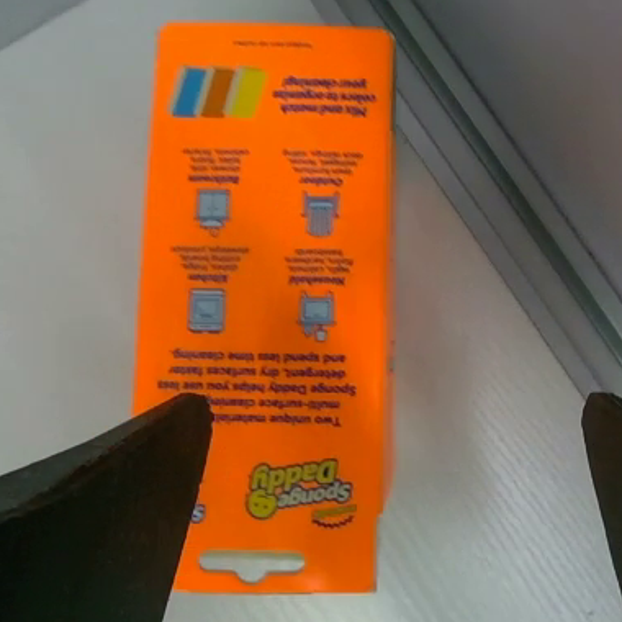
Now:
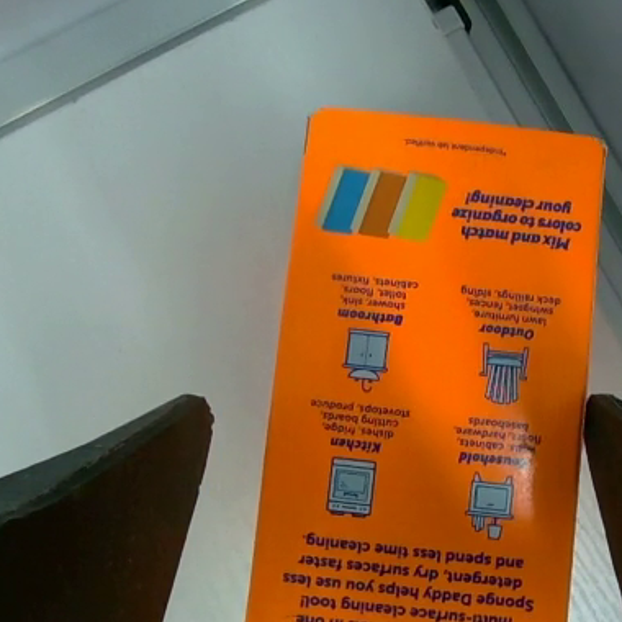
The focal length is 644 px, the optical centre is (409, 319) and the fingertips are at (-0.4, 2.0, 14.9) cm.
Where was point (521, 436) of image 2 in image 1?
[336, 260]
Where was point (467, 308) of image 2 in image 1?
[288, 166]
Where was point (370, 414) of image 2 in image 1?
[218, 254]
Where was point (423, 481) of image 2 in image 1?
[262, 301]
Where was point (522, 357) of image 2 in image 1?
[334, 200]
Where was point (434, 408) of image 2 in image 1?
[267, 244]
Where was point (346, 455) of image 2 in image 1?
[201, 287]
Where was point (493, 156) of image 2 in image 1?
[302, 49]
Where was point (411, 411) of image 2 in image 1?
[250, 248]
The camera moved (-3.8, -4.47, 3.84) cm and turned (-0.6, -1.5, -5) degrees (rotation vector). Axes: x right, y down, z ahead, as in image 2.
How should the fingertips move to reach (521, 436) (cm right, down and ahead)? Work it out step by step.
Same point in image 1: (336, 260)
Lens distortion: small
Without the rotation = (336, 260) rotated by (0.6, 1.5, 5) degrees = (359, 248)
Shift in y = 248 − 436 = -188 px
Pixels from centre = 248 − 319 = -71 px
Depth = (focal length × move down − pixels from centre × move ahead) / shift = (644 × (-4.47) − (-71) × 3.84) / (-188) = (-2878.68 − (-272.64)) / (-188) = -2606.04 / (-188) = 13.9 cm
Right of the camera = (x − centre x) × depth / focal length = (521 − 409) × 13.9 / 644 = 2.4 cm
Down from the camera = (y − centre y) × depth / focal length = (436 − 319) × 13.9 / 644 = 2.5 cm
From the fingertips = (right, down, depth) − fingertips = (2.4, 2.5, 13.9) − (-0.4, 2.0, 14.9) = (2.8, 0.5, -1.0) cm
Would the fingertips close on that exact spot? maybe
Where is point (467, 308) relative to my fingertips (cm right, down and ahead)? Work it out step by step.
Same point in image 1: (288, 166)
Lens distortion: small
Without the rotation = (288, 166) rotated by (0.6, 1.5, 5) degrees = (319, 150)
Shift in y = 150 − 308 = -158 px
Pixels from centre = 150 − 319 = -169 px
Depth = (focal length × move down − pixels from centre × move ahead) / shift = (644 × (-4.47) − (-169) × 3.84) / (-158) = (-2878.68 − (-648.96)) / (-158) = -2229.72 / (-158) = 14.1 cm
Right of the camera = (x − centre x) × depth / focal length = (467 − 409) × 14.1 / 644 = 1.3 cm
Down from the camera = (y − centre y) × depth / focal length = (308 − 319) × 14.1 / 644 = -0.2 cm
From the fingertips = (right, down, depth) − fingertips = (1.3, -0.2, 14.1) − (-0.4, 2.0, 14.9) = (1.7, -2.2, -0.8) cm
Would the fingertips close on that exact spot? no
